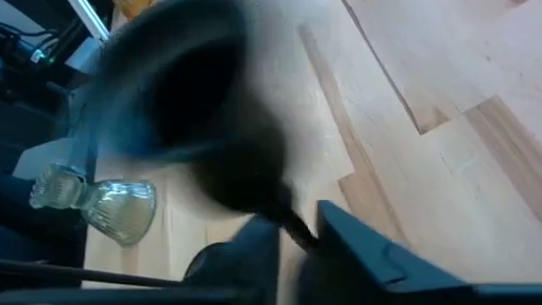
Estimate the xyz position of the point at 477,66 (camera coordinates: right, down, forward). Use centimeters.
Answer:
(12.0, -5.0, 19.7)

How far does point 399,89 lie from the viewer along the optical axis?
22.2cm

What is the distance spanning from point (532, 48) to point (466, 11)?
4.8cm

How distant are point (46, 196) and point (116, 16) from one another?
0.47 meters

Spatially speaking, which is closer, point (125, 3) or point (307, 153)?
point (307, 153)

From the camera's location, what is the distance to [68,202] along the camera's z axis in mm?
292

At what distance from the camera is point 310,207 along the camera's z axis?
0.753 ft

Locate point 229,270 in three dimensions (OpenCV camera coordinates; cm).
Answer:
(-0.8, 2.2, 6.3)

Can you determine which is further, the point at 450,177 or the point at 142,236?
the point at 142,236

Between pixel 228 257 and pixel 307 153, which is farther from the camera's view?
pixel 307 153

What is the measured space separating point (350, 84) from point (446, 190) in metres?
0.10

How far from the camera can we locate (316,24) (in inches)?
11.45

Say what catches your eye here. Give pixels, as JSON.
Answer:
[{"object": "black candle stick holder", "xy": [191, 89]}]

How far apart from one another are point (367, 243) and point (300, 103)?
0.667ft

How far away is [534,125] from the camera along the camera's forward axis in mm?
171

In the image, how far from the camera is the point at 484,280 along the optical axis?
16.0 centimetres

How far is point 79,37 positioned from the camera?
728 millimetres

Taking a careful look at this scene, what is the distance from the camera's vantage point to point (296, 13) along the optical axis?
31.4 cm
